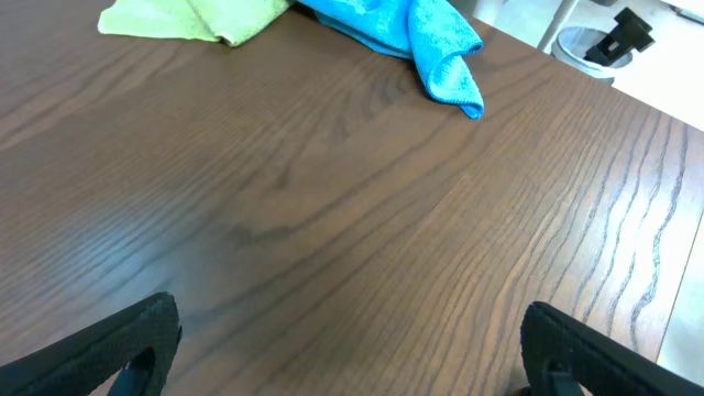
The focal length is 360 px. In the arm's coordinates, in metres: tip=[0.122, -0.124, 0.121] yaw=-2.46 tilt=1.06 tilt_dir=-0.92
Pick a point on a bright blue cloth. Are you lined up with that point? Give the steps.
Bright blue cloth: pixel (409, 26)
Where the gripper would land if lowered vertically: below the image
Error right in the image ≈ 0.067 m
Error up in the image ≈ 0.328 m
Image right, in the arm's axes = (cos(yaw), sin(yaw)) = (cos(-2.46), sin(-2.46)) = (-0.777, -0.630)
Image up, in the arm's axes = (-sin(yaw), cos(yaw)) = (0.630, -0.777)
Move = error right × image right + error up × image up = 0.067 × (-0.777, -0.630) + 0.328 × (0.630, -0.777) = (0.155, -0.297) m
Target = tip + move = (0.122, -0.124) + (0.155, -0.297) = (0.277, -0.421) m
Distance to move = √(0.155² + (-0.297)²) = 0.335 m
Lined up (within 0.02 m)? 0.335 ≥ 0.02, so no
